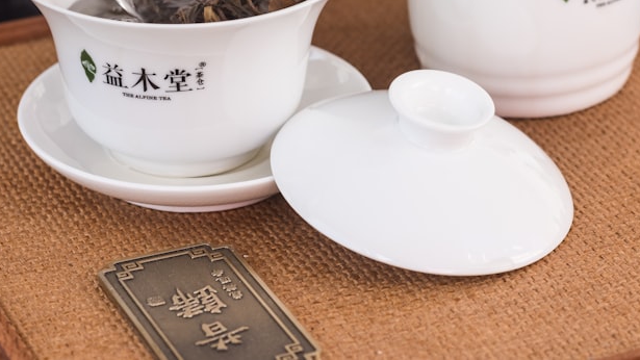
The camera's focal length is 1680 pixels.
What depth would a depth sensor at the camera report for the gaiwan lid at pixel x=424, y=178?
454 mm or so.
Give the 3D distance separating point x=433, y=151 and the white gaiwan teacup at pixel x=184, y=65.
~72 mm
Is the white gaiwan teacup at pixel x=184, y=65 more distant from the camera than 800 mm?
no
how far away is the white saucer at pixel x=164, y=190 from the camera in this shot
Maybe 467 mm.
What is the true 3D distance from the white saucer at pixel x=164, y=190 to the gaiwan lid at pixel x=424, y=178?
~72 mm
